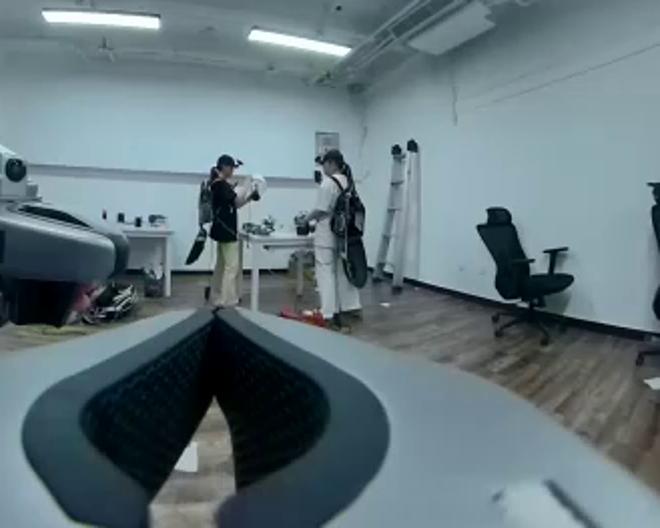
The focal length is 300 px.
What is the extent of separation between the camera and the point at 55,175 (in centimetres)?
267.4

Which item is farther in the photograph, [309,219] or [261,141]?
[261,141]

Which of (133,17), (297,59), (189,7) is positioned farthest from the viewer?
(297,59)

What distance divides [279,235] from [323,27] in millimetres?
2454

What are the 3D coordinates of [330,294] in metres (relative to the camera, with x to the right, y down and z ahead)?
(0.003, 0.267, 2.879)

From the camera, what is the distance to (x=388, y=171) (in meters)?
4.473

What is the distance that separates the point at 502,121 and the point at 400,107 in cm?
157.2

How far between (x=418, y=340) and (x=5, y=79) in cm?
554.3

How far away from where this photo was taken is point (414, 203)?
409.1 cm

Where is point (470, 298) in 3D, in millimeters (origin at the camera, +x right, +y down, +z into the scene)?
(1556, 419, 3609)

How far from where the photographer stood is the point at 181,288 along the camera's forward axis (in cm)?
335.7

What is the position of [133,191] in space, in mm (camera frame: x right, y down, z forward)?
(-2466, -820, 3265)

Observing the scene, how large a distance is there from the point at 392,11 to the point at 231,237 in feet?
10.597

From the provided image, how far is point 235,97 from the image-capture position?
362.3 centimetres

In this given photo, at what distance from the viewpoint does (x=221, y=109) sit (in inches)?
140.27

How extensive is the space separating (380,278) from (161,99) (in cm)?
386.5

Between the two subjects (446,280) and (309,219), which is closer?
(309,219)

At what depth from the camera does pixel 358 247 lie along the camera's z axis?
2.854m

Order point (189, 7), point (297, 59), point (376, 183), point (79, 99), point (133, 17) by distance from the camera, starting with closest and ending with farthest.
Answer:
1. point (133, 17)
2. point (189, 7)
3. point (79, 99)
4. point (297, 59)
5. point (376, 183)

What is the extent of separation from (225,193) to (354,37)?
8.246 ft

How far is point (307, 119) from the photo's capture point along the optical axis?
4.265m

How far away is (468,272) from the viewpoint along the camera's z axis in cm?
360.6

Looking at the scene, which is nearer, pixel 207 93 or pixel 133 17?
pixel 133 17
